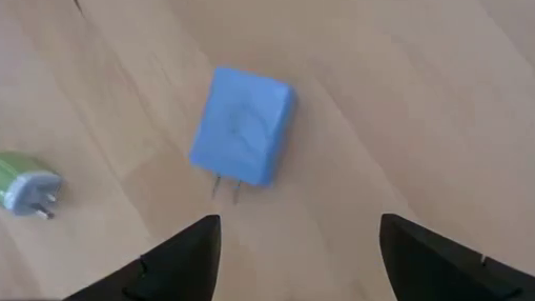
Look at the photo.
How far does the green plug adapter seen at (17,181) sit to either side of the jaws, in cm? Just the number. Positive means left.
16.4

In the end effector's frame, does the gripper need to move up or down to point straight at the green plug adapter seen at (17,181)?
down

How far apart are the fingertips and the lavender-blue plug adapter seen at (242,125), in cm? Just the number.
8.4

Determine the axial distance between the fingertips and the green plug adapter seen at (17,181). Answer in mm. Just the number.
92

